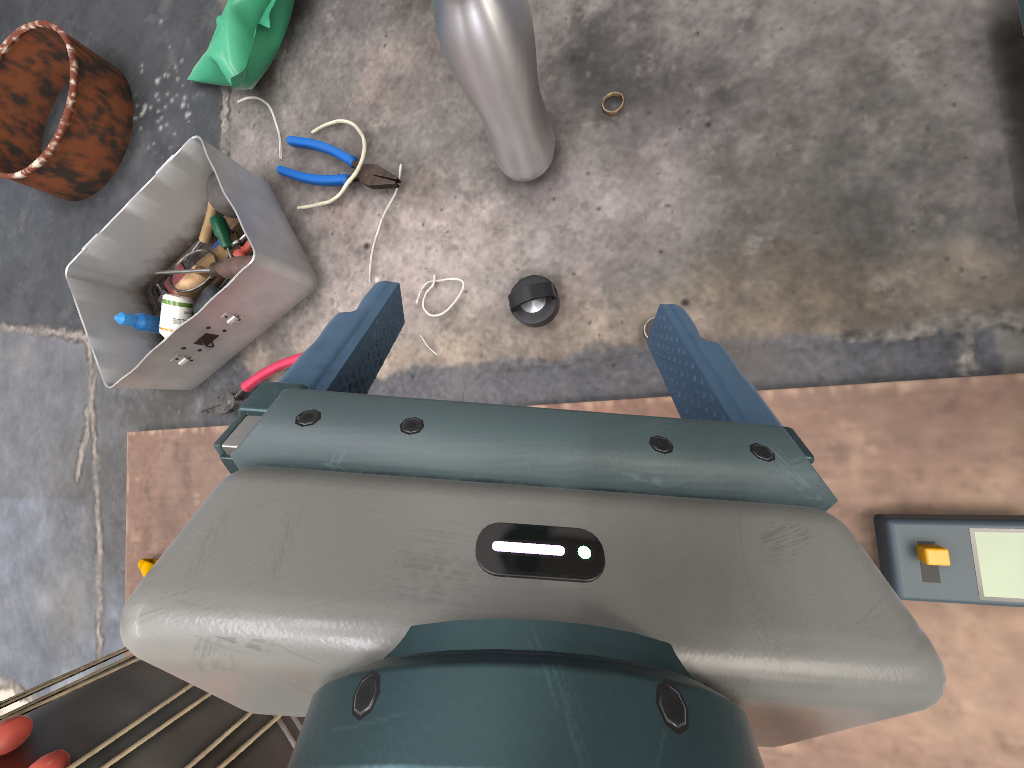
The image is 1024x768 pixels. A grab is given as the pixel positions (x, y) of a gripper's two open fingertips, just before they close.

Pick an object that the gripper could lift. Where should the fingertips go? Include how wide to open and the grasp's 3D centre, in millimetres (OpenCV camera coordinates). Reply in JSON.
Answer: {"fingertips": [[516, 328], [555, 279]], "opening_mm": 73, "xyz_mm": [28, -95, 428]}

